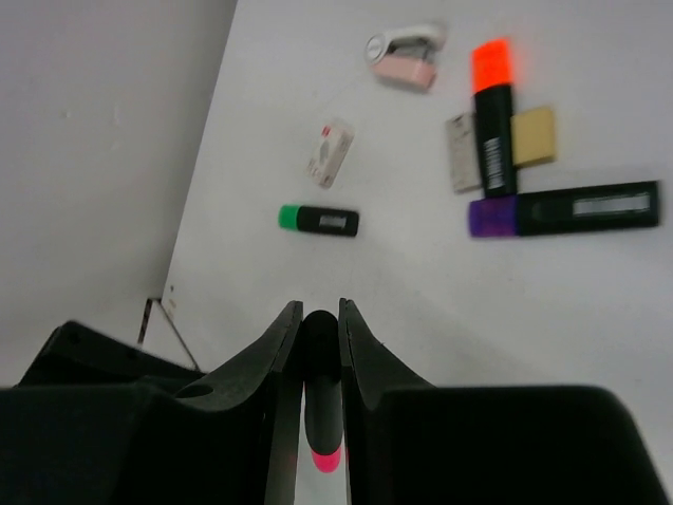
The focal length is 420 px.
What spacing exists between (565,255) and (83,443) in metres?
0.267

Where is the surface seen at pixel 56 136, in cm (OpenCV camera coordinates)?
(-38.6, -16.0, 57.3)

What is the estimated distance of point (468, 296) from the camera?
0.292 meters

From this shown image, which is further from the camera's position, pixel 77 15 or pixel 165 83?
pixel 165 83

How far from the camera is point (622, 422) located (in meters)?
0.031

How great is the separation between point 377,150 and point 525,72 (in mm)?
132

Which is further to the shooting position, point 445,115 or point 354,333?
point 445,115

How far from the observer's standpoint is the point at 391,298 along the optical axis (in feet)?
1.127

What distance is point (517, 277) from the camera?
0.268 metres

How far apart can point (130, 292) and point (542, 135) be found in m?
0.695

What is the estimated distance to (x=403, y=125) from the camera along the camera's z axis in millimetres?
346

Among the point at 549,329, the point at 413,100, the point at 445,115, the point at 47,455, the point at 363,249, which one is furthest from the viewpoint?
the point at 363,249

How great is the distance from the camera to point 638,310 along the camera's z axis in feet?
0.716

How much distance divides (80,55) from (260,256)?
1.219 ft

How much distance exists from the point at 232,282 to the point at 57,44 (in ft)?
1.246

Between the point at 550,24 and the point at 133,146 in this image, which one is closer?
the point at 550,24

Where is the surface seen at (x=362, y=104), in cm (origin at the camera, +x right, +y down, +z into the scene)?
(2.4, -13.6, 38.3)

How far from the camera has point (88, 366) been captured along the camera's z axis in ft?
0.765

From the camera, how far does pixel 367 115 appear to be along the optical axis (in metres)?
0.378

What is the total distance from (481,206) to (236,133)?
38.9 centimetres

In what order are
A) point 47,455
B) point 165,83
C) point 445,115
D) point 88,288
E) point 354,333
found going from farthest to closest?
point 88,288 → point 165,83 → point 445,115 → point 354,333 → point 47,455

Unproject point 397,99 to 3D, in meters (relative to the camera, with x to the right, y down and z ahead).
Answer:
(0.052, -0.129, 0.353)

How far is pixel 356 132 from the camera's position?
1.269ft
